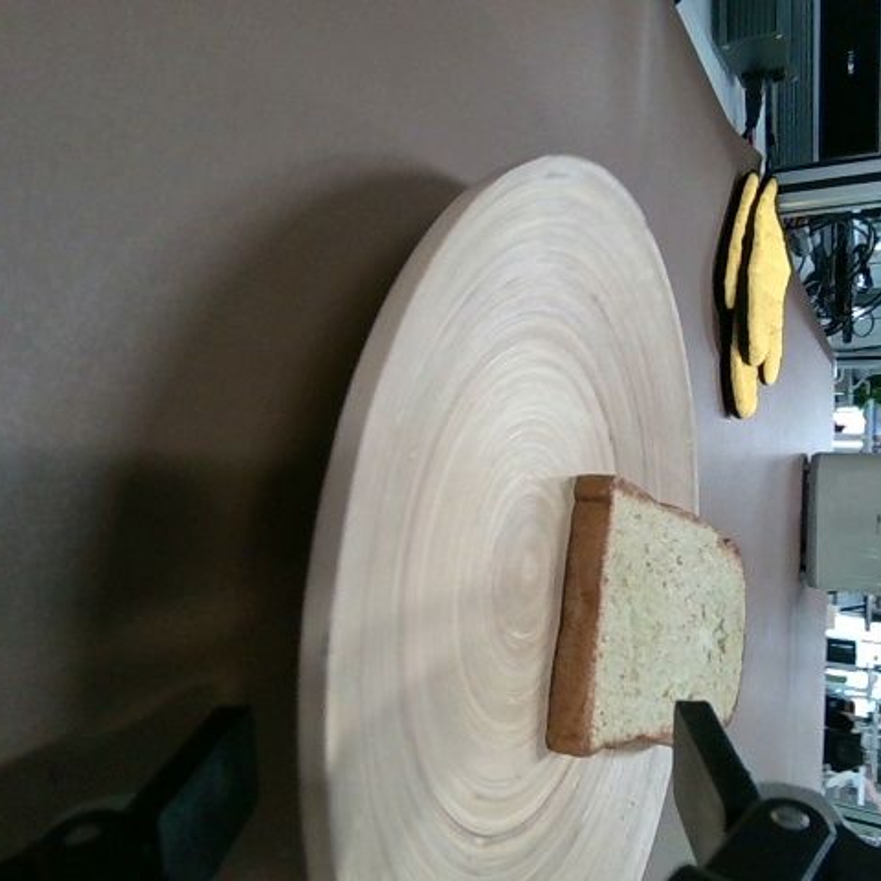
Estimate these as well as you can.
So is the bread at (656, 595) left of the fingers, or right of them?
Right, that's it.
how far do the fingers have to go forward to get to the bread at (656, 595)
Something like 16.1 centimeters.
